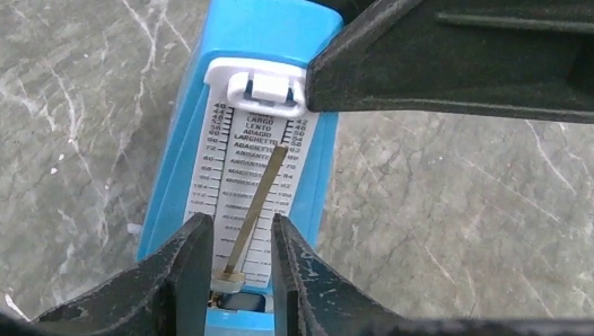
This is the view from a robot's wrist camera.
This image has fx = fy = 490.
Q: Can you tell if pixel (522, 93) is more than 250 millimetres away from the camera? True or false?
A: False
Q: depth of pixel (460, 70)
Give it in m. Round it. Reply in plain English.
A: Along the camera's viewing axis, pixel (460, 70) is 0.13 metres out.
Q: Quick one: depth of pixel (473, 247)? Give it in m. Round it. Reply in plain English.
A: In this image, the depth of pixel (473, 247) is roughly 0.34 metres.
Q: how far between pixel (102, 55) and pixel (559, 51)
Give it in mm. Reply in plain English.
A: Straight-line distance, pixel (102, 55) to pixel (559, 51): 310 millimetres.
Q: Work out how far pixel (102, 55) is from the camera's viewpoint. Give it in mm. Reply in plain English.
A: Measured from the camera, pixel (102, 55) is 351 millimetres away.
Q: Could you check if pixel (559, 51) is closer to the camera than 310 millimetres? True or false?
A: True
